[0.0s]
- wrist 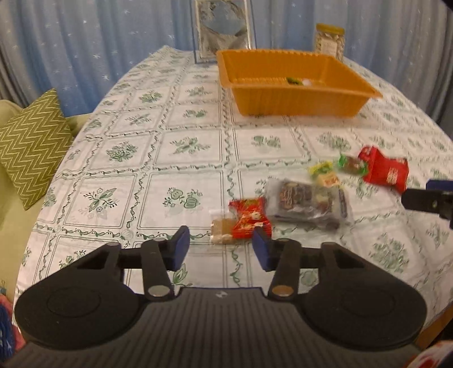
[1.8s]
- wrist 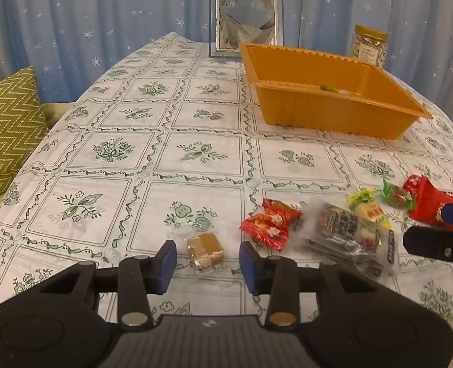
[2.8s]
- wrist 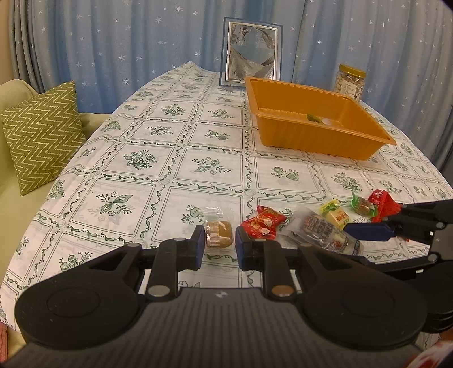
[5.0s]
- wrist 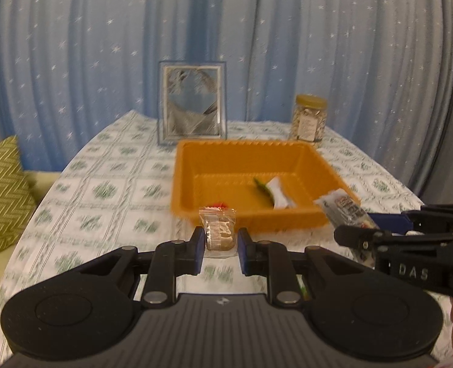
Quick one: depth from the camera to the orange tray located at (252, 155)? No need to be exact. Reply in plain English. I'd estimate 45cm.
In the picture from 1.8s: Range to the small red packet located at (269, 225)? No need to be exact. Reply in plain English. 18cm or so.
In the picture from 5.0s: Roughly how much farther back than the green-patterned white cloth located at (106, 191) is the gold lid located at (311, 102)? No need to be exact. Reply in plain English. Looks like 18cm.
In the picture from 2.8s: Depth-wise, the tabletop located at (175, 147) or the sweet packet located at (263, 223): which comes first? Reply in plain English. The sweet packet is closer.
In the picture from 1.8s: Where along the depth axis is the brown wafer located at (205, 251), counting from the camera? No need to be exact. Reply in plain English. Its depth is about 16cm.
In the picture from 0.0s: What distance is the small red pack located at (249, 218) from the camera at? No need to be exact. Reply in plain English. The camera is 17cm from the small red pack located at (249, 218).
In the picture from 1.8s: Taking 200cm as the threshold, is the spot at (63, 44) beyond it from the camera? no
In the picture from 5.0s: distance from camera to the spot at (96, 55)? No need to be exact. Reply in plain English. I'd estimate 63cm.
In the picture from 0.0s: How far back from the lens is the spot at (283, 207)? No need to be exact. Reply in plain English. Looks like 18cm.
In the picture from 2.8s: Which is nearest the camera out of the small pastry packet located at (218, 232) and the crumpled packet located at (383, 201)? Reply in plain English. The small pastry packet is closer.
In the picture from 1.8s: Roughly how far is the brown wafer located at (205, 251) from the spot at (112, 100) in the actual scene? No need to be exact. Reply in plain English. It comes to 31cm.
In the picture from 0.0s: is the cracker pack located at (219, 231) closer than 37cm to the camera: yes
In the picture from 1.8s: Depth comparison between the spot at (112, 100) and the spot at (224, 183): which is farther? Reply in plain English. The spot at (112, 100) is more distant.
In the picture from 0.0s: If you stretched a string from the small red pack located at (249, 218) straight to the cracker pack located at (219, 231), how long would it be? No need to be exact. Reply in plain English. Around 3cm.
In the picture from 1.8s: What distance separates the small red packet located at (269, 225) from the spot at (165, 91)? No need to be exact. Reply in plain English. approx 30cm
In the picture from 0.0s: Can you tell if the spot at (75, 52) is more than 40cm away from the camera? yes
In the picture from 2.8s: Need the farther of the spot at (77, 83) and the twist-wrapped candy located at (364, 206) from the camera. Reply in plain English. The spot at (77, 83) is the farther one.
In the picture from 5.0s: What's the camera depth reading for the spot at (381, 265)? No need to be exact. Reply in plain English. The depth is 11cm.
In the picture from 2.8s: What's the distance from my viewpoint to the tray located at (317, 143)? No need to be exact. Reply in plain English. Depth: 31cm.
